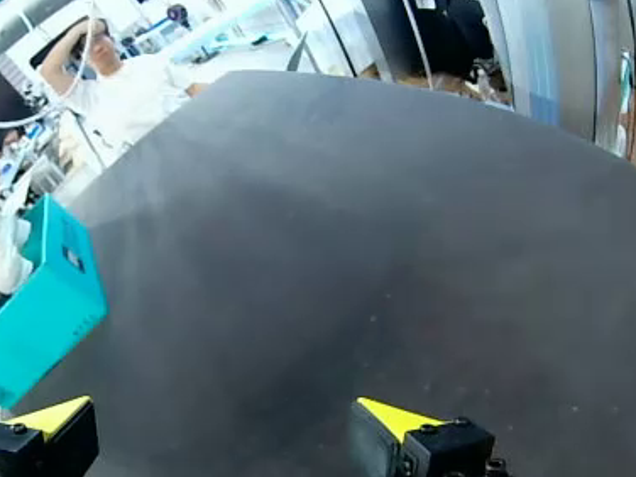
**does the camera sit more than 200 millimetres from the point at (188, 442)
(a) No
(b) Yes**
b

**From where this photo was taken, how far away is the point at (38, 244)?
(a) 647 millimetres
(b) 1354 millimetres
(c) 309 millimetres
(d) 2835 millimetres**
a

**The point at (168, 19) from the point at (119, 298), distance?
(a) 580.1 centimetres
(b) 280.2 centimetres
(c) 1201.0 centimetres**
a

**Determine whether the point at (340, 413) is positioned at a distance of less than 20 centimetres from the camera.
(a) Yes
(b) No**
b

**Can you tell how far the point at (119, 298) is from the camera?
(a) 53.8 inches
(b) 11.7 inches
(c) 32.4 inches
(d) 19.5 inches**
d

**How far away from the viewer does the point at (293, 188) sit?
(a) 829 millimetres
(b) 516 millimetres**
b

